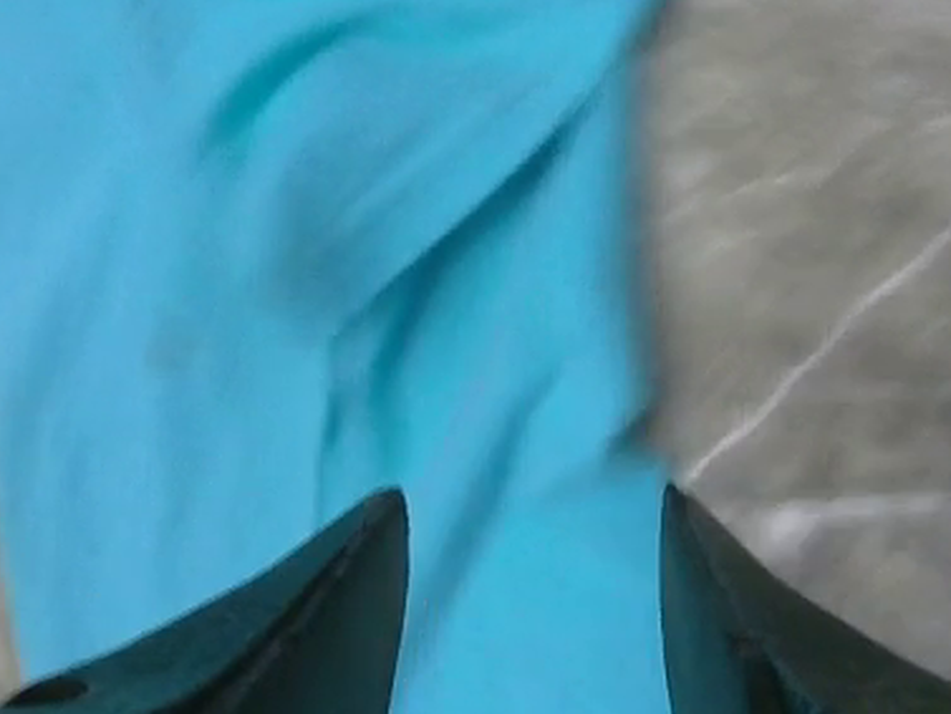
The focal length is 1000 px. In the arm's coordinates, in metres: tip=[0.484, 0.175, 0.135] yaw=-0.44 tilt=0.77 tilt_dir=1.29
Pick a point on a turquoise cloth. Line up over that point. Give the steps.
Turquoise cloth: at (256, 81)
Going straight down, the gripper lands at: (613, 411)
Error right in the image ≈ -0.095 m
Error up in the image ≈ 0.086 m
Image right, in the arm's axes = (cos(yaw), sin(yaw)) = (cos(-0.44), sin(-0.44)) = (0.905, -0.426)
Image up, in the arm's axes = (-sin(yaw), cos(yaw)) = (0.426, 0.905)
Move = error right * image right + error up * image up = -0.095 * (0.905, -0.426) + 0.086 * (0.426, 0.905) = (-0.049, 0.118) m
Goal = tip + move = (0.484, 0.175) + (-0.049, 0.118) = (0.435, 0.293) m
Distance to move = sqrt((-0.049)^2 + 0.118^2) = 0.128 m
Lined up before the move (within 0.02 m)? 0.128 >= 0.02, so no
